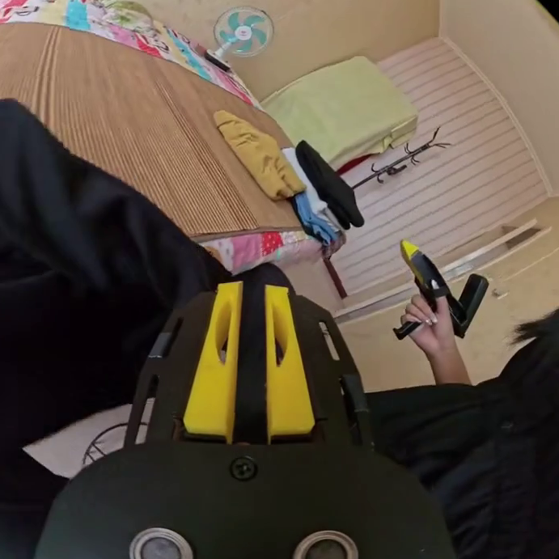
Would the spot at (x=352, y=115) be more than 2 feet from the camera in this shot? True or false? True.
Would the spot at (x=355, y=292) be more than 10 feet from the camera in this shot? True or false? False.
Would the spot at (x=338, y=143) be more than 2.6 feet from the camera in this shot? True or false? True.
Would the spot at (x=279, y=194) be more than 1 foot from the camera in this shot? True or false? True.
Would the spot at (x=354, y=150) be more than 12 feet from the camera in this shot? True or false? False.
